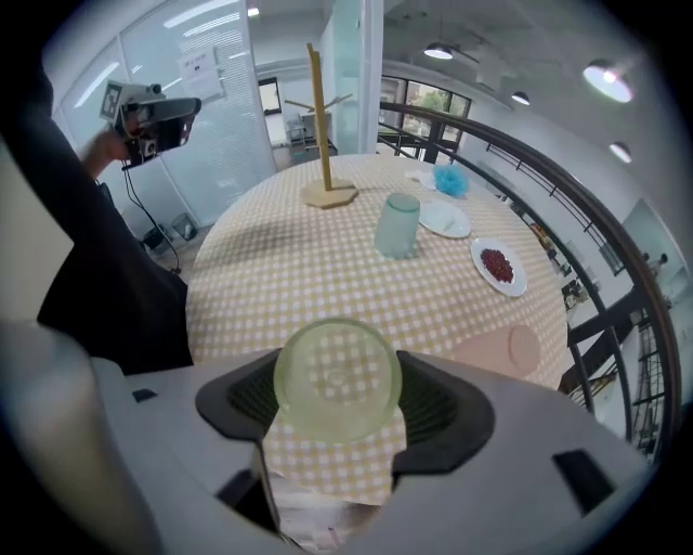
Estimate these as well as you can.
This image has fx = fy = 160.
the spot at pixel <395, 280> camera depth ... 0.270 m
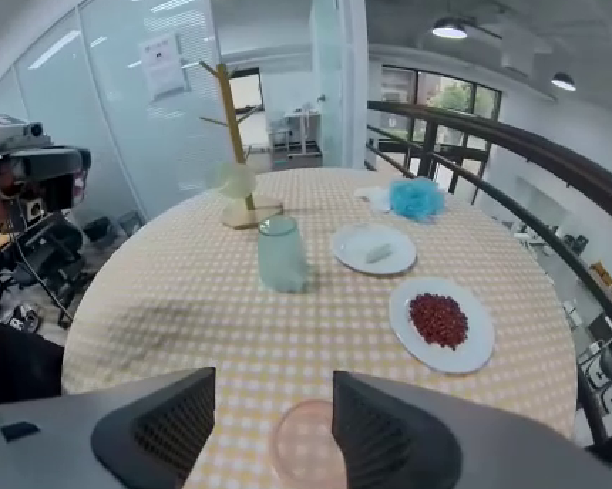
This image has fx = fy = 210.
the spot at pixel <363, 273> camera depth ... 0.347 m
